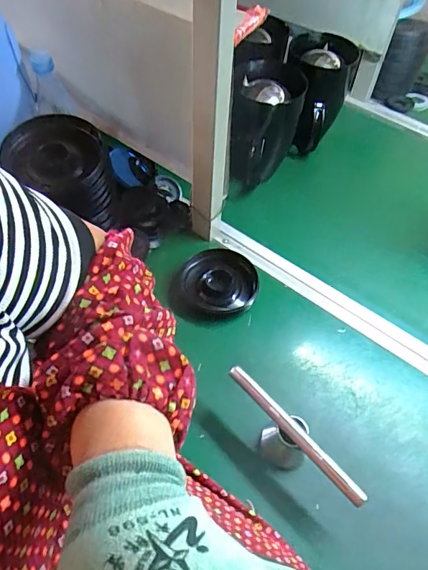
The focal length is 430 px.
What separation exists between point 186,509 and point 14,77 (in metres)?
0.640

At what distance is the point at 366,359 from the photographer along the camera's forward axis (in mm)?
624

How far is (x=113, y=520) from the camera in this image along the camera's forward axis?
20.1 centimetres

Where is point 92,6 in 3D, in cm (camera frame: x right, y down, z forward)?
(-17.5, -40.2, 62.3)

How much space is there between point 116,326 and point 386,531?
42.6cm

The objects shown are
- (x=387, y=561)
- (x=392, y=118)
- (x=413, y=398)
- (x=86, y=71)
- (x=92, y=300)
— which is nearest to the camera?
(x=92, y=300)

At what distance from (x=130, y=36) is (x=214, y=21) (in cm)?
19.8

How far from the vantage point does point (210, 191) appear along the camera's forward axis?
66.0 cm

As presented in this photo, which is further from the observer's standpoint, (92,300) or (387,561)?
(387,561)

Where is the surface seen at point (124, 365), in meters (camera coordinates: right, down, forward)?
(-0.056, 0.051, 0.272)

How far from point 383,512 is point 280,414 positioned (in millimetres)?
171

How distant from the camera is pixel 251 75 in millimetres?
757

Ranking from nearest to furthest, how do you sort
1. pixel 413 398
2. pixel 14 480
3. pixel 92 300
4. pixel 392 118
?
pixel 14 480, pixel 92 300, pixel 413 398, pixel 392 118

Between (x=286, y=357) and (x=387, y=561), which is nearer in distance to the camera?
(x=387, y=561)

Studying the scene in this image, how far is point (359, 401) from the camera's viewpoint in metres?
0.591

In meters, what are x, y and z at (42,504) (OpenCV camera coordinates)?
(-0.114, 0.145, 0.285)

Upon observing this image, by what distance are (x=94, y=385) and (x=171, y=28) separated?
464mm

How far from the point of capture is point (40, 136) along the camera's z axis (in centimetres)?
60.3

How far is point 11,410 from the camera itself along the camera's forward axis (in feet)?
0.863

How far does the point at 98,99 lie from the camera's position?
760 mm

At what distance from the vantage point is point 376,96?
1.029 m

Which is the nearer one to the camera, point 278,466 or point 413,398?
point 278,466

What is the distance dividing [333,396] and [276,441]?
0.361ft
